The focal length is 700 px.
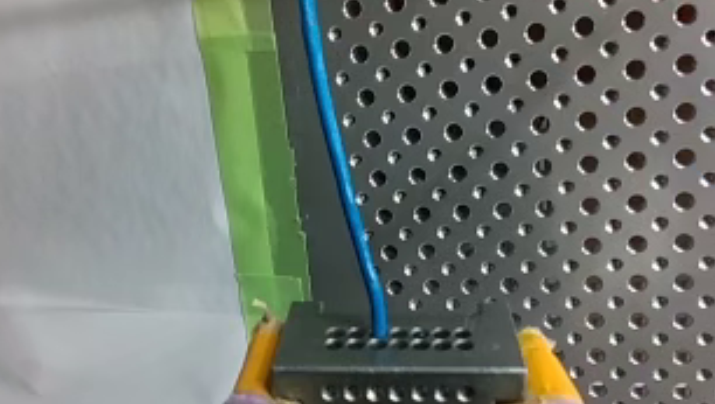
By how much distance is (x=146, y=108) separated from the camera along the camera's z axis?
1.250ft

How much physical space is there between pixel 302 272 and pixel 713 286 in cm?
20.5

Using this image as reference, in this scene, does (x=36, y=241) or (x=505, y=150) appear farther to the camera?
(x=36, y=241)

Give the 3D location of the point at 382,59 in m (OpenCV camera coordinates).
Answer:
(0.011, -0.066, 0.330)

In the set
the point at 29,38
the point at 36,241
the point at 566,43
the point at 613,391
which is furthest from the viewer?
the point at 36,241

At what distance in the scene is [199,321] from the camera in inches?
16.38

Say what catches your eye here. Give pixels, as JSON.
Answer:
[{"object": "connector", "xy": [396, 349]}]

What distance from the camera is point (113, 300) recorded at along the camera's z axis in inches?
17.27

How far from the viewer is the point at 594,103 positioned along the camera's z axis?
30.8 centimetres

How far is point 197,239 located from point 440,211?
0.463 ft

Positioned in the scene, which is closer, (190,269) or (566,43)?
(566,43)

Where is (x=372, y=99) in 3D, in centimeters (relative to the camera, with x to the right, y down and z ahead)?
(0.7, -4.9, 34.1)

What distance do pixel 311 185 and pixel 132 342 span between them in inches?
6.75

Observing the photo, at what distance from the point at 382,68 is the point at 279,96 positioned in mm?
54

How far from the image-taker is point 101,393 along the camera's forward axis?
468 mm

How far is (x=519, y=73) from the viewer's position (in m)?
0.314

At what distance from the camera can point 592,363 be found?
35.0 cm

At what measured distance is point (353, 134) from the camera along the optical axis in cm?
34.6
